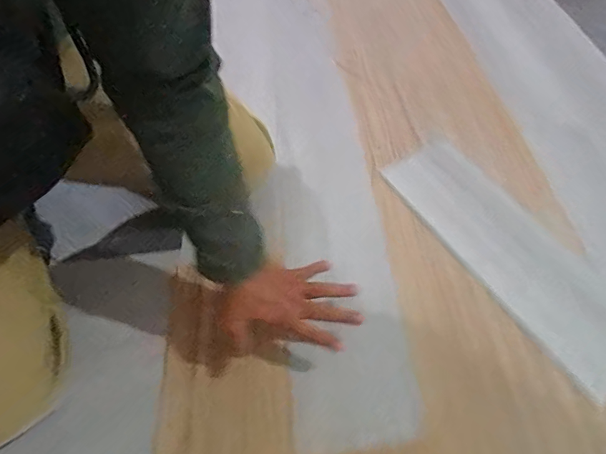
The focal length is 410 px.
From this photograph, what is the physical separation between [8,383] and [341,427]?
34.6cm

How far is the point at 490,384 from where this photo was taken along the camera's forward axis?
47.8 centimetres

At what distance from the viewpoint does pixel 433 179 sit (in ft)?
2.214

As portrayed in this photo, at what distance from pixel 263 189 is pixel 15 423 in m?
0.386

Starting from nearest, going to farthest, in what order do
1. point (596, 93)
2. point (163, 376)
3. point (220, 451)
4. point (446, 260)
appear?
point (220, 451)
point (163, 376)
point (446, 260)
point (596, 93)

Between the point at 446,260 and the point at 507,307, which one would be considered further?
the point at 446,260

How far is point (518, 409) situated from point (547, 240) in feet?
0.832

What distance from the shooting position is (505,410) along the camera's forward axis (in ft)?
1.505

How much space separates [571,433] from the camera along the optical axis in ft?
1.425

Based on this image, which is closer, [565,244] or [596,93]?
[565,244]

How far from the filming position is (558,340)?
49.9 centimetres

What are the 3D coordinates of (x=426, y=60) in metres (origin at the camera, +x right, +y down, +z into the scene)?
(0.277, -0.372, 0.897)

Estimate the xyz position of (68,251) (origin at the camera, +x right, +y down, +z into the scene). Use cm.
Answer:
(-34.1, 3.5, 65.8)

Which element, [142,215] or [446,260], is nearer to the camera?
[446,260]

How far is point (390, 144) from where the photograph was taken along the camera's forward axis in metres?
0.738

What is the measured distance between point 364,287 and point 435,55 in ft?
2.051

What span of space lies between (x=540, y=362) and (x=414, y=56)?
69.5 cm

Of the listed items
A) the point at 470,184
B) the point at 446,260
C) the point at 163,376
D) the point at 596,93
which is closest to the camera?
the point at 163,376

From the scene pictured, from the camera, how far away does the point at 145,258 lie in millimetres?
648

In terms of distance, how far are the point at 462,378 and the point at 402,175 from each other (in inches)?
13.43

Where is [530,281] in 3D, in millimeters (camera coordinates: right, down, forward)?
(320, 77, 548)

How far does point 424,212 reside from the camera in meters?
0.643

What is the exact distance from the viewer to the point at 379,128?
774mm
